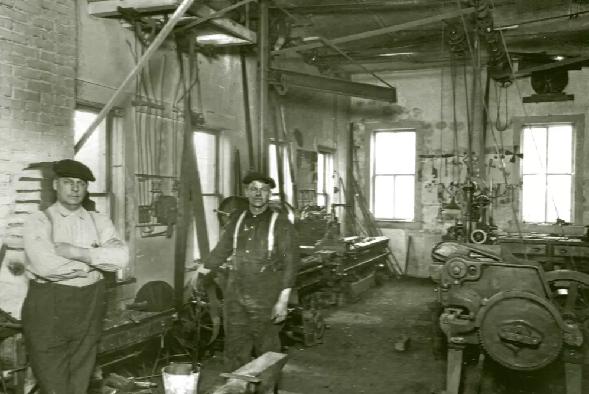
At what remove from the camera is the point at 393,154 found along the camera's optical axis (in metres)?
13.2

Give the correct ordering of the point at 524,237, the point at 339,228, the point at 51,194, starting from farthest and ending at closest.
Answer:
the point at 339,228 → the point at 524,237 → the point at 51,194

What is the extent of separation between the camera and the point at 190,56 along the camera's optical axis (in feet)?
22.4

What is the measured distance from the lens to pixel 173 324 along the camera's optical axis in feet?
19.0

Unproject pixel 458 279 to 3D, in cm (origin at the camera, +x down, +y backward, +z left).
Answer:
(69, -489, -136)

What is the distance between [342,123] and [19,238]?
9347 millimetres

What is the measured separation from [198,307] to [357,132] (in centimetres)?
815

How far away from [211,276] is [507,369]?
127 inches

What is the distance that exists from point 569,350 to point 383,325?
150 inches

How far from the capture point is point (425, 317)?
8777mm

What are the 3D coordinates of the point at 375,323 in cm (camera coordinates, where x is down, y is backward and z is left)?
(180, -833, -115)

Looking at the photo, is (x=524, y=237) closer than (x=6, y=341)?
No

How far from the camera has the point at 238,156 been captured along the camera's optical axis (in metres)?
8.57

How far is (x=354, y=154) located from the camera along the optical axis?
1341 cm

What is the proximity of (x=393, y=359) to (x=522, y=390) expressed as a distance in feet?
4.76

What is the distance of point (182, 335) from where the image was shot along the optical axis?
5849 mm

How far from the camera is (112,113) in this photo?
6.18 meters

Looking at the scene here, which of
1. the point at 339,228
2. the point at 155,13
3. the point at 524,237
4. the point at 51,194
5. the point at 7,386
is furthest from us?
the point at 339,228

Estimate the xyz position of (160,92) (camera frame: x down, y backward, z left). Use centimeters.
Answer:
(-123, -688, 158)

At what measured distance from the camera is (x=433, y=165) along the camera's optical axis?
12.6 m

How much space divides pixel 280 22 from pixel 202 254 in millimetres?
3409

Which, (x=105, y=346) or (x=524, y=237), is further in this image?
(x=524, y=237)
